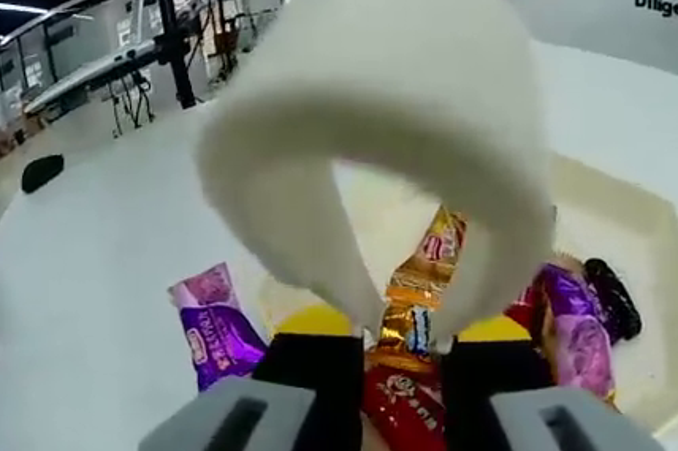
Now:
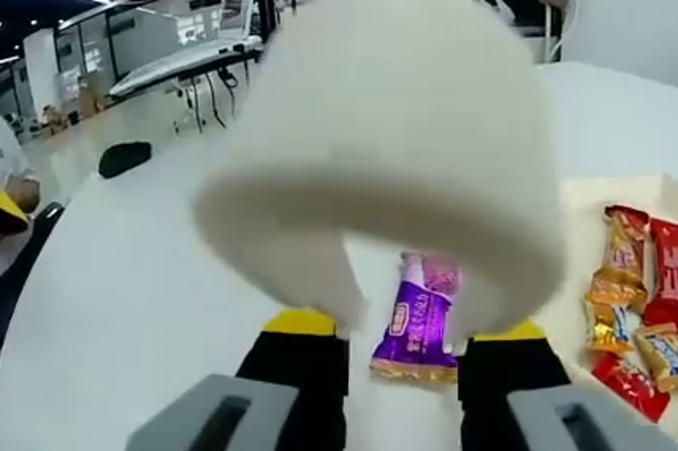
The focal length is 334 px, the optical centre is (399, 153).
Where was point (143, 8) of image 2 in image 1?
[80, 15]
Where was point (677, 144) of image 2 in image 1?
[578, 111]
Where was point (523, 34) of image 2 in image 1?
hidden
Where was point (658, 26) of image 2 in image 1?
out of view
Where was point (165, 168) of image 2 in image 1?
[73, 178]
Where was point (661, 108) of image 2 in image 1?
[571, 75]
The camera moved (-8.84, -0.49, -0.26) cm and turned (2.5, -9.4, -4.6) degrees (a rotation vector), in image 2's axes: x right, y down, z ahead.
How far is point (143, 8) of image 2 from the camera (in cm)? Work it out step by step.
Same point in image 1: (80, 15)
Lens distortion: too large to triangulate
Estimated depth ≈ 382.6 cm
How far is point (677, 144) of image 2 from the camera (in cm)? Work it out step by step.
Same point in image 1: (578, 111)
Lens distortion: too large to triangulate
Estimated depth ≈ 32.9 cm
